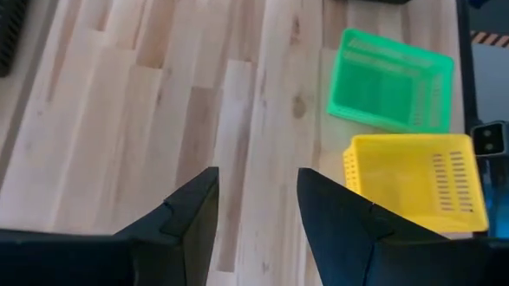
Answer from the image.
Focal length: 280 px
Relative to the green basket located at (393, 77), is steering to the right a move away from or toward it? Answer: toward
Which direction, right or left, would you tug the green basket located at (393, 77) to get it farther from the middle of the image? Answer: right
